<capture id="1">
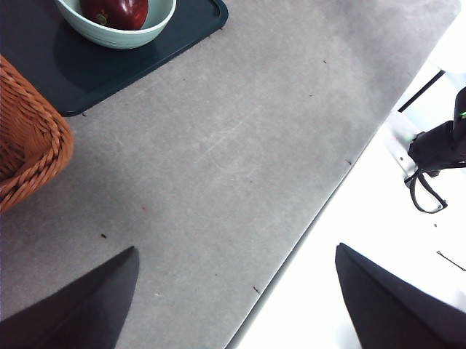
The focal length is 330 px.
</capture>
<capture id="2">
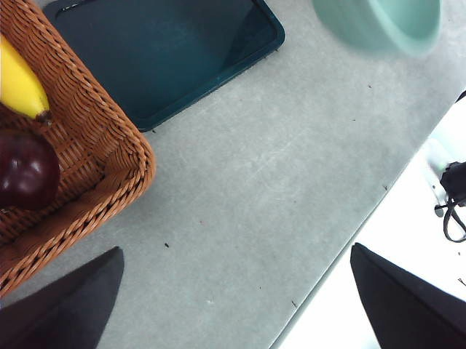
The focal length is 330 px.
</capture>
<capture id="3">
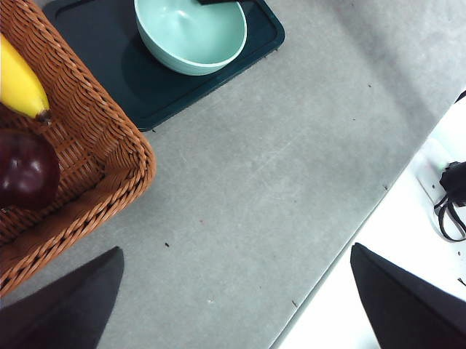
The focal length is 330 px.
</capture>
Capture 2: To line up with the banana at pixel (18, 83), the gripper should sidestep left.
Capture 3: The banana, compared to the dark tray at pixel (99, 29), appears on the left side in the image.
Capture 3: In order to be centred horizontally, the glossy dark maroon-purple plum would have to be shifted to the right.
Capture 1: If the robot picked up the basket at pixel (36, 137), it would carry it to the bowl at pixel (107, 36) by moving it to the right in the frame.
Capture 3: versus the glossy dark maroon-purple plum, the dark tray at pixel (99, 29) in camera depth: farther
